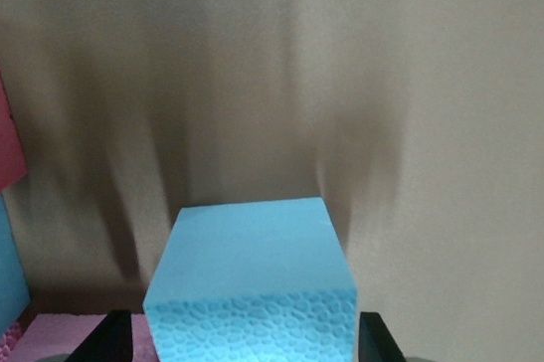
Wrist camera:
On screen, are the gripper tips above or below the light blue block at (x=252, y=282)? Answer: below
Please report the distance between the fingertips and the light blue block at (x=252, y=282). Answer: about 6.3 cm
